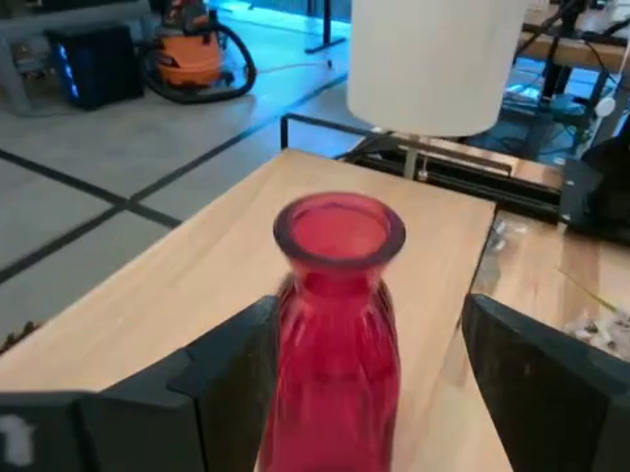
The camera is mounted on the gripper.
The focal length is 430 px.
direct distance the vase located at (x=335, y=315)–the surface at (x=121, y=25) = 354.2 centimeters.
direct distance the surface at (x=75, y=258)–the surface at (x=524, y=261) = 179.8 centimeters.
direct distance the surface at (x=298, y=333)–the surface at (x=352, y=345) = 1.6 centimeters.
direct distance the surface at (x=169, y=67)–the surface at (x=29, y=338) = 343.5 centimeters.
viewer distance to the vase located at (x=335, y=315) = 12.1 centimeters.
